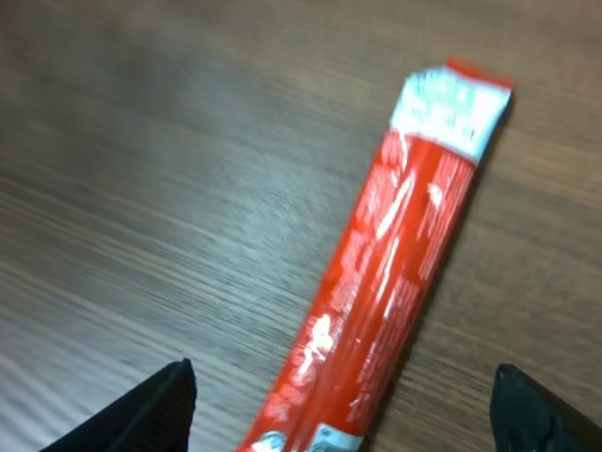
Question: distance from camera to point (340, 250)?
Answer: 5.3 inches.

Question: Which one is closer up, the long red stick packet located at (392, 282) or point (97, 313)?
Answer: The long red stick packet located at (392, 282).

Question: Can you estimate how far the long red stick packet located at (392, 282) is from point (340, 250)?
Answer: 0.7 inches.

Question: What distance separates point (187, 244) from the camera?
Answer: 6.1 inches.

